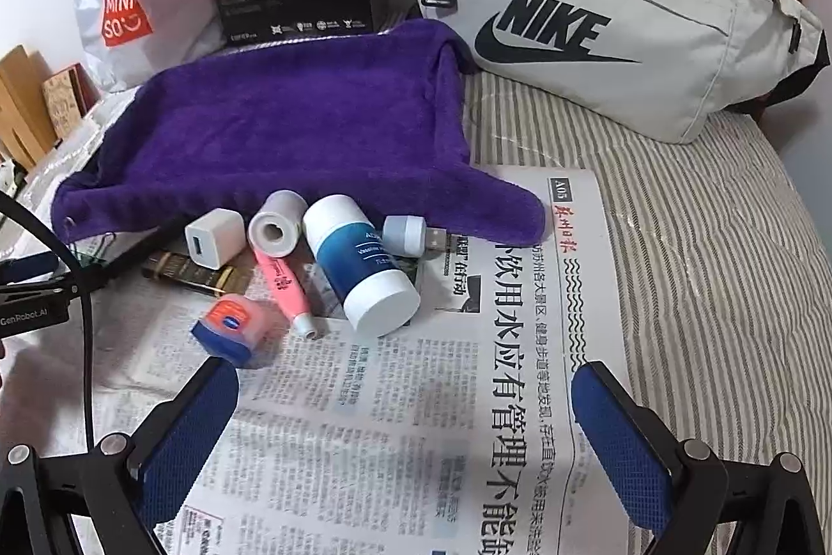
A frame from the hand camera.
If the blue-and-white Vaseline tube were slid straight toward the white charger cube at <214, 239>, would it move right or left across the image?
left

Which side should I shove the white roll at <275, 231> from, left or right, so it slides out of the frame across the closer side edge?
right

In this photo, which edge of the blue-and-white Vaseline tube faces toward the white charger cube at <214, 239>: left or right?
left

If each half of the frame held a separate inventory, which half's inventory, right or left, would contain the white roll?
left

